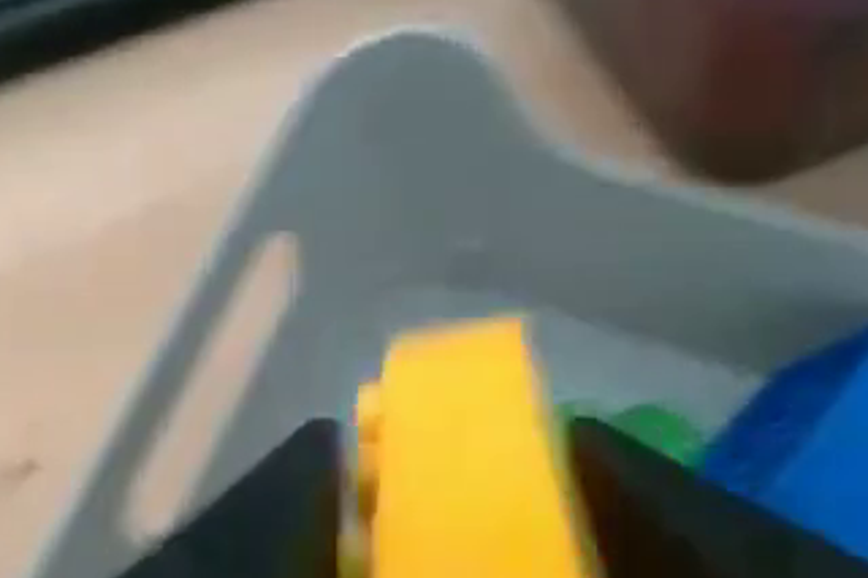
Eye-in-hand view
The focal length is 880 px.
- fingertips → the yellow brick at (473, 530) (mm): 26
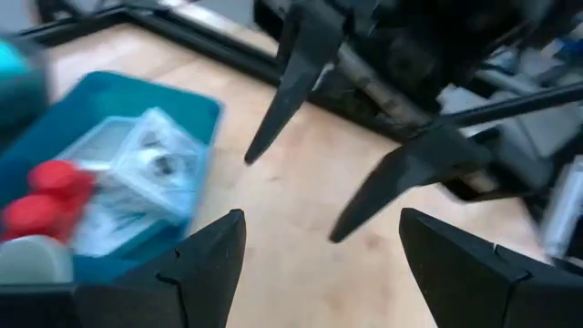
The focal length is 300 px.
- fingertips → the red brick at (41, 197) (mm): 188
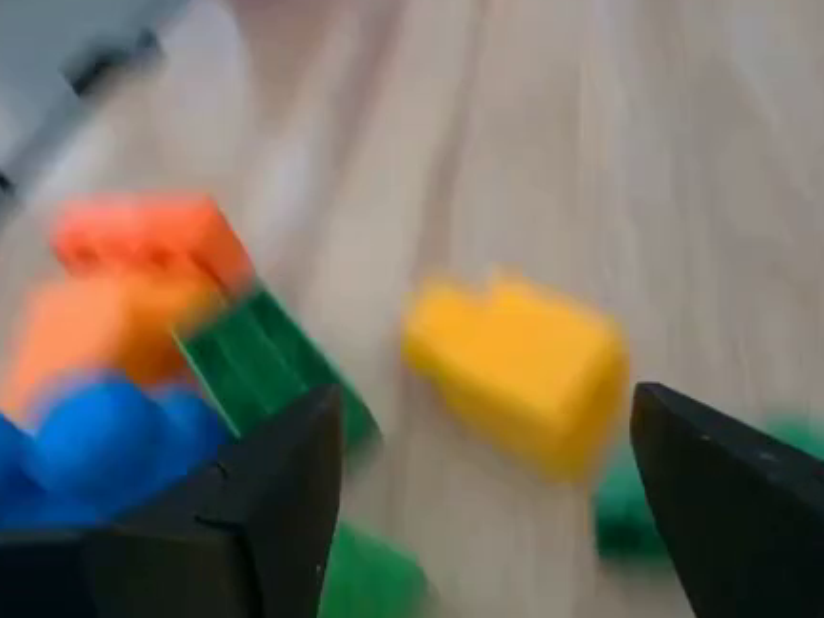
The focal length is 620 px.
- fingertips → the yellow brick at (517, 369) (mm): 37
